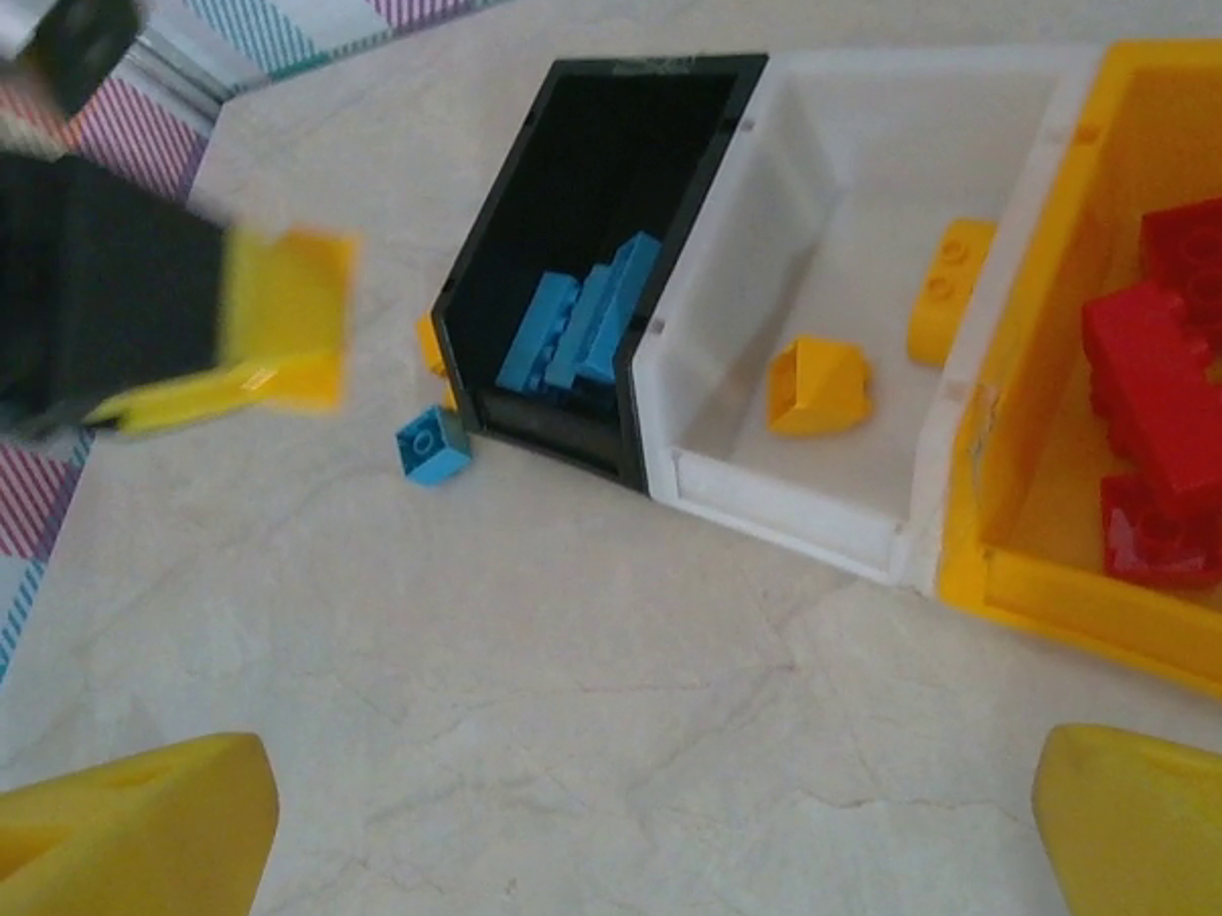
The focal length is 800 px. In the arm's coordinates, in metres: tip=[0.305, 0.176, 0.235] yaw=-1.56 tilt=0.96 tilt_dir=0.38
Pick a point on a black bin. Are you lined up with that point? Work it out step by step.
Black bin: at (487, 246)
Where the gripper would land, going straight down: (949, 795)
Gap right in the image: about -0.155 m
Gap up in the image: about 0.239 m
Image right, in the arm's axes = (cos(yaw), sin(yaw)) = (cos(-1.56), sin(-1.56)) = (0.011, -1.000)
Image up, in the arm's axes = (-sin(yaw), cos(yaw)) = (1.000, 0.011)
Move = gap right * image right + gap up * image up = -0.155 * (0.011, -1.000) + 0.239 * (1.000, 0.011) = (0.237, 0.158) m
Goal = tip + move = (0.305, 0.176) + (0.237, 0.158) = (0.542, 0.334) m
Length of the move = sqrt(0.237^2 + 0.158^2) = 0.285 m
Lined up (within 0.02 m)? 0.285 >= 0.02, so no
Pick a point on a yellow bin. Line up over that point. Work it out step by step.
Yellow bin: at (1024, 570)
Where the gripper would land, going straight down: (949, 795)
Gap right in the image: about 0.040 m
Gap up in the image: about 0.063 m
Image right, in the arm's axes = (cos(yaw), sin(yaw)) = (cos(-1.56), sin(-1.56)) = (0.011, -1.000)
Image up, in the arm's axes = (-sin(yaw), cos(yaw)) = (1.000, 0.011)
Move = gap right * image right + gap up * image up = 0.040 * (0.011, -1.000) + 0.063 * (1.000, 0.011) = (0.063, -0.039) m
Goal = tip + move = (0.305, 0.176) + (0.063, -0.039) = (0.368, 0.137) m
Length of the move = sqrt(0.063^2 + (-0.039)^2) = 0.074 m
Lined up before the move (within 0.02 m)? 0.074 >= 0.02, so no
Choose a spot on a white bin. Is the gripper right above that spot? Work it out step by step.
White bin: at (801, 499)
Where the gripper would land, going straight down: (949, 795)
Gap right in the image: about -0.028 m
Gap up in the image: about 0.099 m
Image right, in the arm's axes = (cos(yaw), sin(yaw)) = (cos(-1.56), sin(-1.56)) = (0.011, -1.000)
Image up, in the arm's axes = (-sin(yaw), cos(yaw)) = (1.000, 0.011)
Move = gap right * image right + gap up * image up = -0.028 * (0.011, -1.000) + 0.099 * (1.000, 0.011) = (0.099, 0.029) m
Goal = tip + move = (0.305, 0.176) + (0.099, 0.029) = (0.404, 0.205) m
Length of the move = sqrt(0.099^2 + 0.029^2) = 0.103 m
Lined up (within 0.02 m)? 0.103 >= 0.02, so no
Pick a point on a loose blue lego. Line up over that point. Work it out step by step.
Loose blue lego: at (432, 444)
Where the gripper would land, going straight down: (949, 795)
Gap right in the image: about -0.231 m
Gap up in the image: about 0.178 m
Image right, in the arm's axes = (cos(yaw), sin(yaw)) = (cos(-1.56), sin(-1.56)) = (0.011, -1.000)
Image up, in the arm's axes = (-sin(yaw), cos(yaw)) = (1.000, 0.011)
Move = gap right * image right + gap up * image up = -0.231 * (0.011, -1.000) + 0.178 * (1.000, 0.011) = (0.175, 0.233) m
Goal = tip + move = (0.305, 0.176) + (0.175, 0.233) = (0.480, 0.409) m
Length of the move = sqrt(0.175^2 + 0.233^2) = 0.291 m
Lined up before the move (within 0.02 m)? 0.291 >= 0.02, so no
